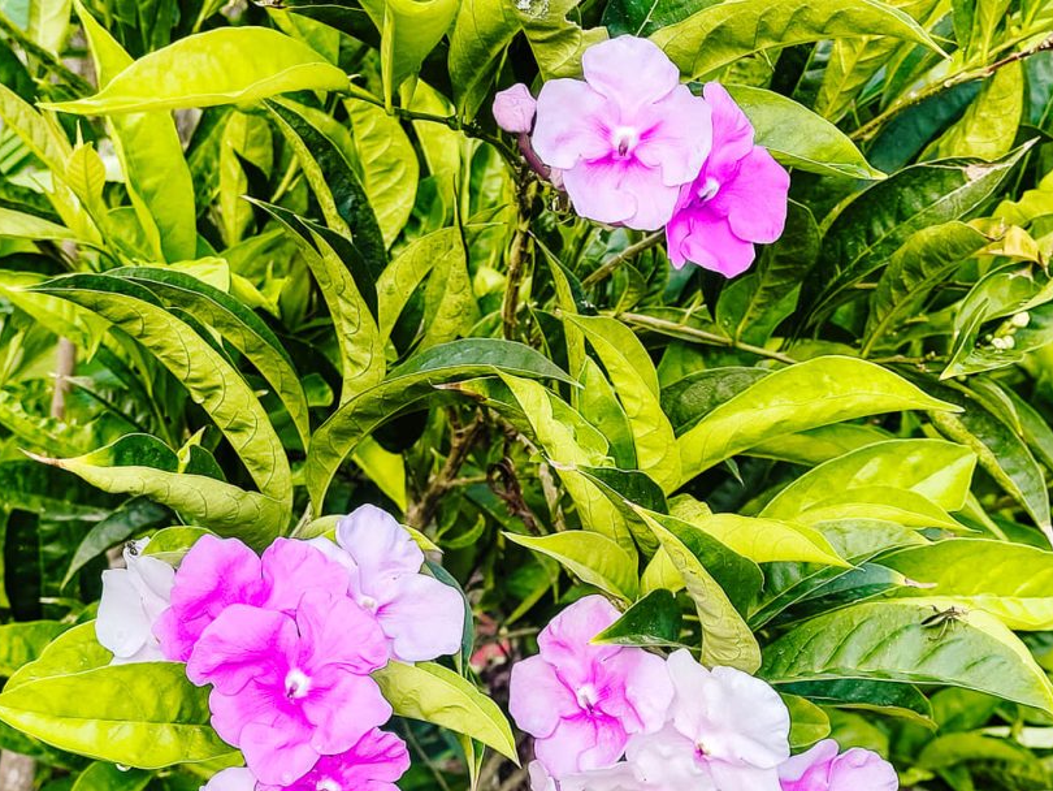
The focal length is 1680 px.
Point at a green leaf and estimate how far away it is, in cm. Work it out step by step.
Location: (913, 653)
Opposite edges: (770, 645), (1043, 671)
Size in the image = sqrt((1043 - 770)^2 + (671 - 645)^2) = 274 px
Real size: about 7.5 cm
Distance from the camera = focal length * real size / size in the image = 1680 * 7.5 / 274 = 46.0 cm
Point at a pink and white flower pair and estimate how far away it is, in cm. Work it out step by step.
Location: (655, 154)
Opposite edges: (512, 86), (783, 229)
Size in the image = sqrt((783 - 512)^2 + (229 - 86)^2) = 306 px
Real size: about 8.2 cm
Distance from the camera = focal length * real size / size in the image = 1680 * 8.2 / 306 = 45.0 cm
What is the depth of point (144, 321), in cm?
45.3
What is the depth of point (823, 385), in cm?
48.3
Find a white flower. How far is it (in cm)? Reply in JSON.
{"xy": [735, 747], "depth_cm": 44.4}
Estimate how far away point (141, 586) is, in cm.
43.9
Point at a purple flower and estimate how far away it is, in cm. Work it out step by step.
Location: (291, 682)
Opposite edges: (211, 700), (385, 661)
Size in the image = sqrt((385 - 211)^2 + (700 - 661)^2) = 178 px
Real size: about 4.5 cm
Distance from the camera = focal length * real size / size in the image = 1680 * 4.5 / 178 = 42.5 cm
